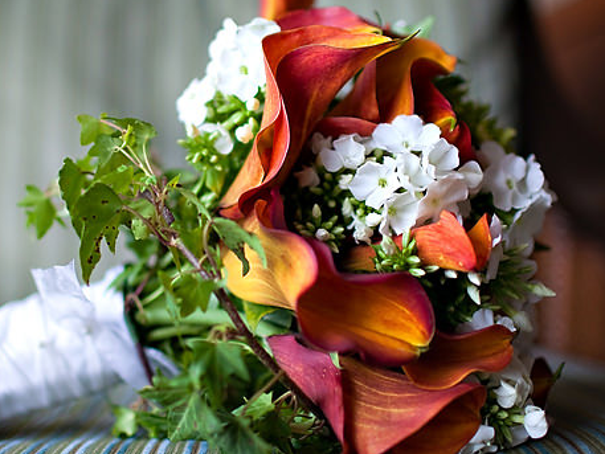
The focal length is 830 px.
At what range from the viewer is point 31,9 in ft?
2.76

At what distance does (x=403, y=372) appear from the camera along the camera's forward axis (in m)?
0.40

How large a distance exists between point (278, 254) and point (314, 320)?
3 cm

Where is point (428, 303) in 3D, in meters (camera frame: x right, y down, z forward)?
(0.05, 0.03, 0.37)

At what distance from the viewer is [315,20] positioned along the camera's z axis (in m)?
0.43

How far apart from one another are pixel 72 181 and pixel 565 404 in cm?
33

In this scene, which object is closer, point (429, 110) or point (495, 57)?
point (429, 110)

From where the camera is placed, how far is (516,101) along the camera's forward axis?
0.89 metres

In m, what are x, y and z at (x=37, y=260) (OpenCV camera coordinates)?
(-0.27, 0.03, 0.81)

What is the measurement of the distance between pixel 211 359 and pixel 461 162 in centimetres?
16

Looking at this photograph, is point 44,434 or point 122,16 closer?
point 44,434

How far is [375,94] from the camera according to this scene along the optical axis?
412 millimetres

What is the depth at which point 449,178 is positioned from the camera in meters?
0.39

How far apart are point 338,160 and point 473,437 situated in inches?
5.8

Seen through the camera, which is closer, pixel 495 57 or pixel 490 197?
pixel 490 197

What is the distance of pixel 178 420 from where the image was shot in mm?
431

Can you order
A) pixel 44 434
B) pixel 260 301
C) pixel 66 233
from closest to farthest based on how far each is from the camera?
pixel 260 301, pixel 44 434, pixel 66 233

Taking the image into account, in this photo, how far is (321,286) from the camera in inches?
14.2

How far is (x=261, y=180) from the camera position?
1.22 ft

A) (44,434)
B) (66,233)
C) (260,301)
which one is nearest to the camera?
(260,301)

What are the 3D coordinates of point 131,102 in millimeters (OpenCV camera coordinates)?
(-180, -131, 853)

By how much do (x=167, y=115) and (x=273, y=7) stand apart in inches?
16.0

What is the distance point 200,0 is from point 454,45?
28 cm
